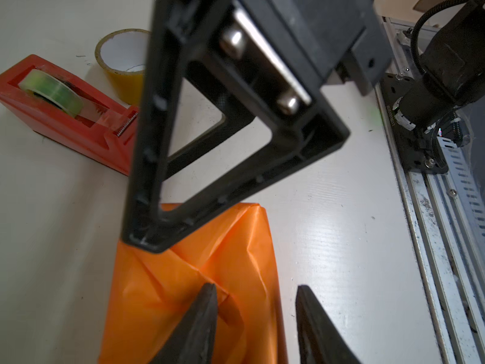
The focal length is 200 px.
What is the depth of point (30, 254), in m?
0.20
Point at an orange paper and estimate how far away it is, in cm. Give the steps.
Position in the image: (225, 255)
Endpoints: (111, 286), (278, 282)
Apparent size = √((278 − 111)² + (286 − 282)²) = 167 px
Physical size ≈ 8.0 cm
Distance = focal length × physical size / apparent size = 200 × 8.0 / 167 = 9.6 cm
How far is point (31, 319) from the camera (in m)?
0.18
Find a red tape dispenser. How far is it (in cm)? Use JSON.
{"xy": [57, 103], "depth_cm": 20.3}
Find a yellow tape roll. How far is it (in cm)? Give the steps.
Position in the image: (120, 50)
Endpoints: (115, 90), (124, 29)
Apparent size = √((124 − 115)² + (90 − 29)²) = 62 px
Physical size ≈ 8.5 cm
Distance = focal length × physical size / apparent size = 200 × 8.5 / 62 = 27.4 cm
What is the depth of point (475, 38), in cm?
23.1
